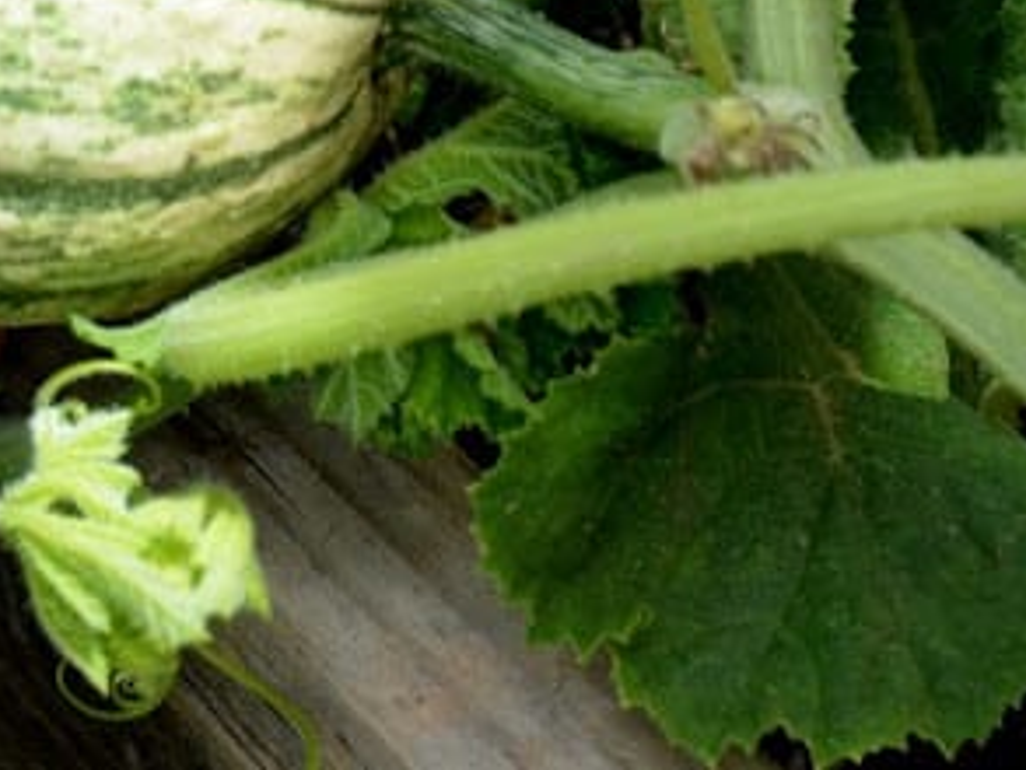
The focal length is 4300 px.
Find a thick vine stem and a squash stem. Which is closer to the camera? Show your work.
Thick vine stem: pixel (618, 250), depth ~ 46.0 cm
Squash stem: pixel (548, 64), depth ~ 51.5 cm
Compare the depths: 46.0 < 51.5
Answer: thick vine stem
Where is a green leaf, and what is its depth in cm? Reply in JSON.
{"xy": [779, 533], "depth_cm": 50.2}
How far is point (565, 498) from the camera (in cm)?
50.3
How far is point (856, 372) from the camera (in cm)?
50.9
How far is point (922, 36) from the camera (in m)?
0.55
